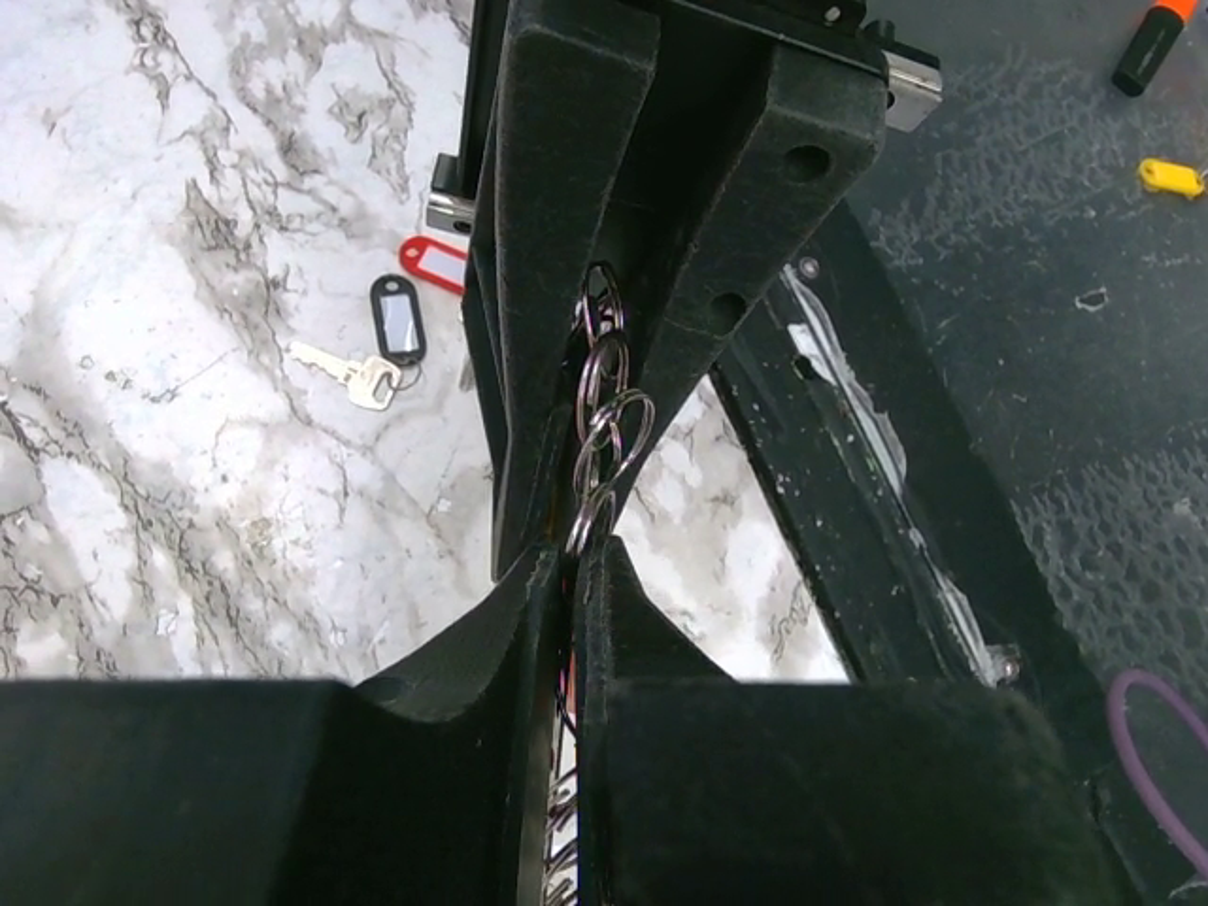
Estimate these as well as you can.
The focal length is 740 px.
[INFO] the black-tagged key physical width: 2.1 centimetres
[INFO] range to the black-tagged key: 35.9 centimetres
[INFO] the black-tagged key at (397, 301) distance from the red tag at (425, 259): 2.7 centimetres
